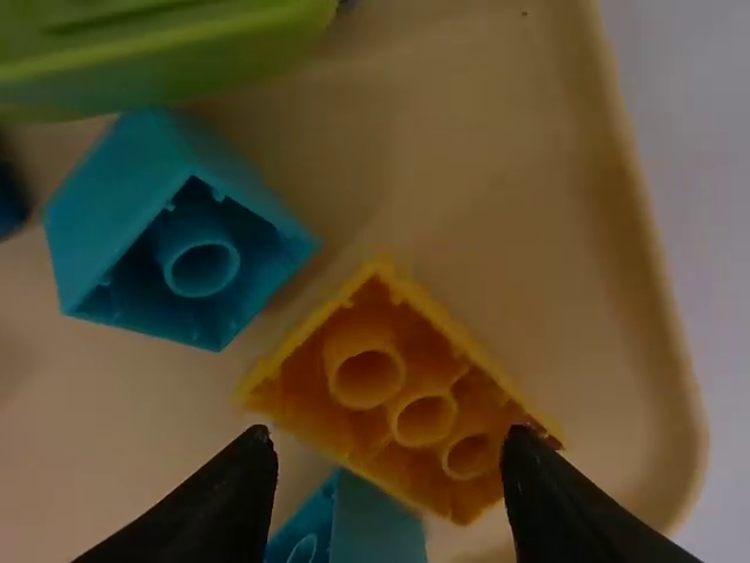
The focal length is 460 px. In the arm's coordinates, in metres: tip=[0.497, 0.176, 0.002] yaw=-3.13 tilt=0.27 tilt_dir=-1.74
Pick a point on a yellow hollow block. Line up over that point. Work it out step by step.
Yellow hollow block: pixel (379, 380)
Where the gripper would land: (387, 452)
Gap right in the image ≈ -0.002 m
Gap up in the image ≈ 0.016 m
Image right, in the arm's axes = (cos(yaw), sin(yaw)) = (cos(-3.13), sin(-3.13)) = (-1.000, -0.012)
Image up, in the arm's axes = (-sin(yaw), cos(yaw)) = (0.012, -1.000)
Move = gap right * image right + gap up * image up = -0.002 * (-1.000, -0.012) + 0.016 * (0.012, -1.000) = (0.002, -0.016) m
Target = tip + move = (0.497, 0.176) + (0.002, -0.016) = (0.499, 0.160) m
Distance to move = sqrt(0.002^2 + (-0.016)^2) = 0.016 m
Already lined up (within 0.02 m)? 0.016 < 0.02, so yes
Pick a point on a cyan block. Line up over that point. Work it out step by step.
Cyan block: pixel (172, 243)
Where the gripper would land: (387, 452)
Gap right in the image ≈ -0.036 m
Gap up in the image ≈ 0.044 m
Image right, in the arm's axes = (cos(yaw), sin(yaw)) = (cos(-3.13), sin(-3.13)) = (-1.000, -0.012)
Image up, in the arm's axes = (-sin(yaw), cos(yaw)) = (0.012, -1.000)
Move = gap right * image right + gap up * image up = -0.036 * (-1.000, -0.012) + 0.044 * (0.012, -1.000) = (0.037, -0.044) m
Target = tip + move = (0.497, 0.176) + (0.037, -0.044) = (0.534, 0.132) m
Distance to move = sqrt(0.037^2 + (-0.044)^2) = 0.057 m
Already lined up (within 0.02 m)? 0.057 >= 0.02, so no
